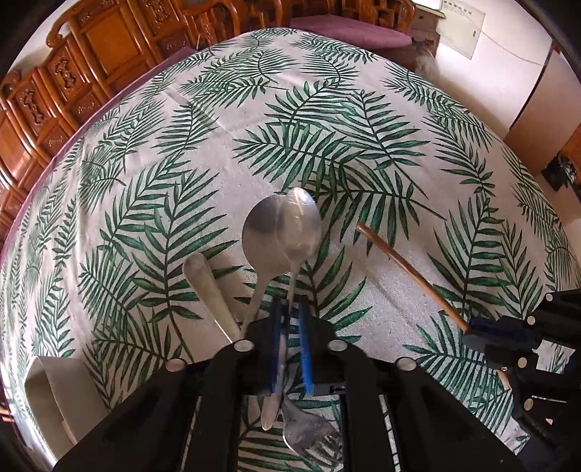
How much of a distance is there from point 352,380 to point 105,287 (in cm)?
20.0

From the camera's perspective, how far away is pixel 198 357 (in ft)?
0.402

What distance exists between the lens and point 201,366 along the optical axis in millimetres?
70

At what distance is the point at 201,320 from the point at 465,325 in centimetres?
17.5

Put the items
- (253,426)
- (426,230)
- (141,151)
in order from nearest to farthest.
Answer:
(253,426)
(426,230)
(141,151)

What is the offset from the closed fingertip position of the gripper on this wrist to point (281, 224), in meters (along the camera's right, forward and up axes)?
(-0.005, 0.004, 0.048)

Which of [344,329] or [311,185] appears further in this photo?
[311,185]

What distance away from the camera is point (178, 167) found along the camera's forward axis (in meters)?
0.179

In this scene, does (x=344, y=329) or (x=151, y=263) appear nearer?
(x=344, y=329)

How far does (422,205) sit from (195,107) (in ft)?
0.871

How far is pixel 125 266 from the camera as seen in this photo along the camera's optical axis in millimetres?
149

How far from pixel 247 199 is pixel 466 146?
0.234m

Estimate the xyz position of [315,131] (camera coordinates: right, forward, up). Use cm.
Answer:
(2.2, 18.0, 10.3)

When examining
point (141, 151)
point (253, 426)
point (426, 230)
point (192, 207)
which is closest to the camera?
point (253, 426)

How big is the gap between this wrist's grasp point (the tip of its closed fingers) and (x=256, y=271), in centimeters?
3.0

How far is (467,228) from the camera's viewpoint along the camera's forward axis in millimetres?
137

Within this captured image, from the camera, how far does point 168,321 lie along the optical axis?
132 mm

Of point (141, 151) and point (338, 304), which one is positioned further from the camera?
point (141, 151)

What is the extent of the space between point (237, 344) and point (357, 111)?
0.223 metres

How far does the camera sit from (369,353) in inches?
4.58

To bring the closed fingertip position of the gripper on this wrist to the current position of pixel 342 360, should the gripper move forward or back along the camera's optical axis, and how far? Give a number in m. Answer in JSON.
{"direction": "back", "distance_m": 0.060}

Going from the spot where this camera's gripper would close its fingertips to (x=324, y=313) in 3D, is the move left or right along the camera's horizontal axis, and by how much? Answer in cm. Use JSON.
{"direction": "right", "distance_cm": 2.0}

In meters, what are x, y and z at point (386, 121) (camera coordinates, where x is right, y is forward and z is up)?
(0.096, 0.181, 0.125)

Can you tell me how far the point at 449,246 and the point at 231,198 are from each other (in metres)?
0.167

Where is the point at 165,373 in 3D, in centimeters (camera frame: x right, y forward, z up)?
(-4.4, 6.1, -4.4)

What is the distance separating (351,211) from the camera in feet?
0.490

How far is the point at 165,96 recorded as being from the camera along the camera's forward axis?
242 mm
